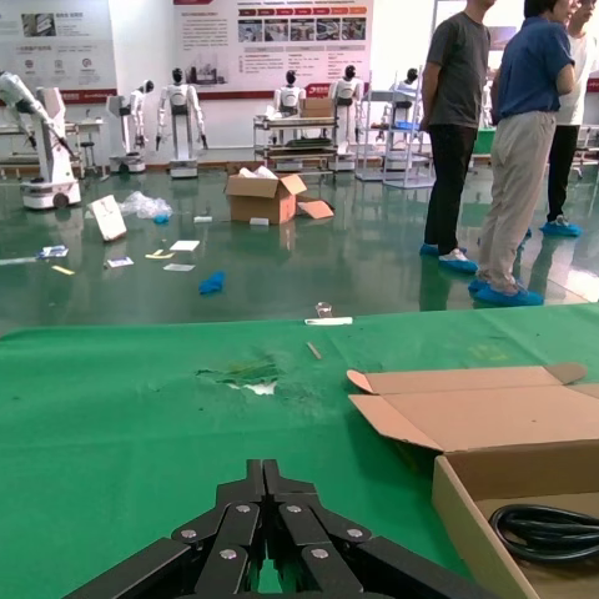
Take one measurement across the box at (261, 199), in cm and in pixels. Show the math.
Real size: about 52.8 cm
Edges: (230, 200), (295, 199)
Apparent size = sqrt((295 - 230)^2 + (200 - 199)^2) = 65 px
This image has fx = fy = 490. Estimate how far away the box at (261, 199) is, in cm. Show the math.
Depth = focal length * real size / apparent size = 490 * 52.8 / 65 = 398.0 cm
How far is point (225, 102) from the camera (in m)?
5.463
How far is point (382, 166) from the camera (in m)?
5.379
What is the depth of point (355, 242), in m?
3.542
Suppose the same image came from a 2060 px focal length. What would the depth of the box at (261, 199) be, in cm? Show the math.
Depth = focal length * real size / apparent size = 2060 * 52.8 / 65 = 1673.4 cm
